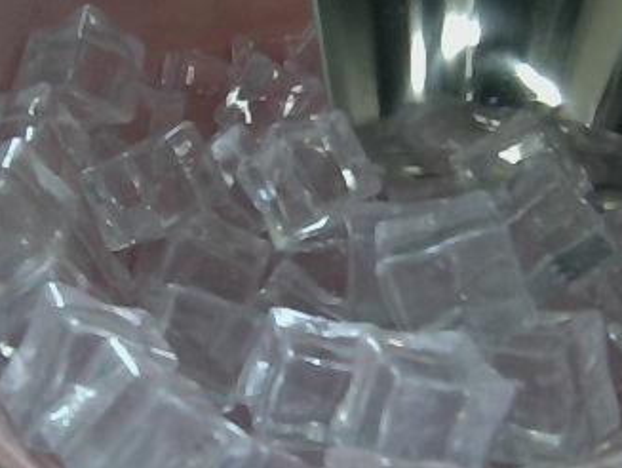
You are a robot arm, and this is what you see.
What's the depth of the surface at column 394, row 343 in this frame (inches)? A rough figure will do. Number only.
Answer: 7
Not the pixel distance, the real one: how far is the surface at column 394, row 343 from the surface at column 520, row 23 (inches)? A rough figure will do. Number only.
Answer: 3
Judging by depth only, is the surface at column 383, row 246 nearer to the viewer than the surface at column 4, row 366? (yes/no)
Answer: No
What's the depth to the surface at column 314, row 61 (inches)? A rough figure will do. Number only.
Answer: 9
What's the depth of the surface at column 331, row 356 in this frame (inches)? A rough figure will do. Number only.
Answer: 7
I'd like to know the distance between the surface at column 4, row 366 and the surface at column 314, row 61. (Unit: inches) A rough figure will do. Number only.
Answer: 5
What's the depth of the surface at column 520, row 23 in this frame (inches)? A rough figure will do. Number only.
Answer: 8
